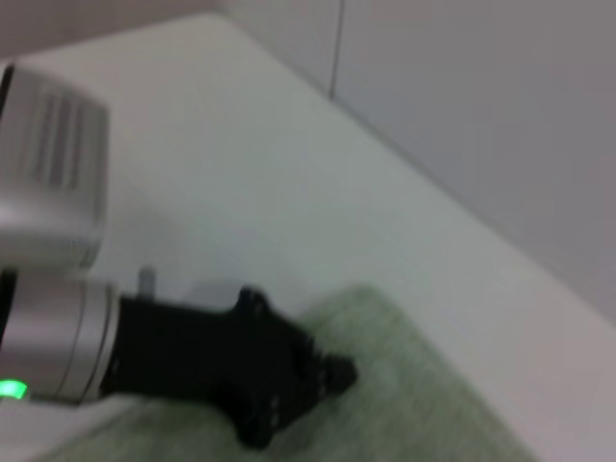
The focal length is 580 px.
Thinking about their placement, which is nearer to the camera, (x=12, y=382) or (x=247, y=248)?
(x=12, y=382)

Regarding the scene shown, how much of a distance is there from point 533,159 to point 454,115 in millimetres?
80

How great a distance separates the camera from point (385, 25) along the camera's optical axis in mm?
518

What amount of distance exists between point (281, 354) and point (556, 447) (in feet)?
0.617

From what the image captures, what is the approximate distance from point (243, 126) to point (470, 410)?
33.1cm

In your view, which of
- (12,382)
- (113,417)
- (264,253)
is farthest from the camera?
(264,253)

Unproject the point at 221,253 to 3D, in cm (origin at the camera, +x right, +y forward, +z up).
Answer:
(-7.1, 44.6, -1.6)

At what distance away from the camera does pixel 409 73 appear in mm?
517

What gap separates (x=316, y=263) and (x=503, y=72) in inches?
7.91

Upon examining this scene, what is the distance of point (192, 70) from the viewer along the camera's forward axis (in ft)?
2.028

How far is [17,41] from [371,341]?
570 mm

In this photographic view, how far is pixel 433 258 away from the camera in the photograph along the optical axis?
0.467 meters

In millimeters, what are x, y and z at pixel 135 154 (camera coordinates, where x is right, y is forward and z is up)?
(-158, 516, 69)

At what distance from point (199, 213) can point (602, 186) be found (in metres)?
0.302

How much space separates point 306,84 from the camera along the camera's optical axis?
0.625 meters

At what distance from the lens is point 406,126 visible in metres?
0.546

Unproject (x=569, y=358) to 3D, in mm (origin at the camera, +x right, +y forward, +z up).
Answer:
(179, 413, -89)

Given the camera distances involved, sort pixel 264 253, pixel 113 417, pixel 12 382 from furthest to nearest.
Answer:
pixel 264 253, pixel 113 417, pixel 12 382

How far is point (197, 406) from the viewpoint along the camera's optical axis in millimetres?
346

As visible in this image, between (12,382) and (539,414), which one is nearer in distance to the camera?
(12,382)

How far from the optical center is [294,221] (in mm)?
479

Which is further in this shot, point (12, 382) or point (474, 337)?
point (474, 337)

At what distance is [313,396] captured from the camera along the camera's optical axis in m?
0.320
